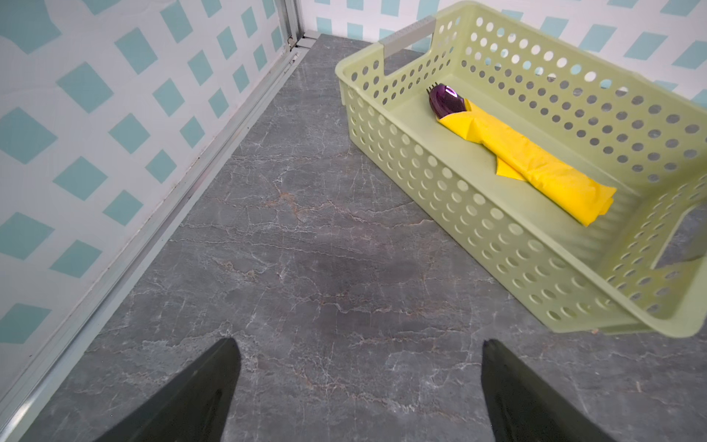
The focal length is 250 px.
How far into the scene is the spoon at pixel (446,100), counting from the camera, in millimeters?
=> 299 millimeters
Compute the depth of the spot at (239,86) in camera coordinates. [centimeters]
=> 39.2 centimeters
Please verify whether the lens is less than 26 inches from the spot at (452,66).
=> Yes
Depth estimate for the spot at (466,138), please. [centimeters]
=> 29.6 centimeters
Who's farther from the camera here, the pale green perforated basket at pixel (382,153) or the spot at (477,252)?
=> The pale green perforated basket at pixel (382,153)
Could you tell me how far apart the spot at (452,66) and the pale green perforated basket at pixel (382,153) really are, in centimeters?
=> 19.0 centimeters
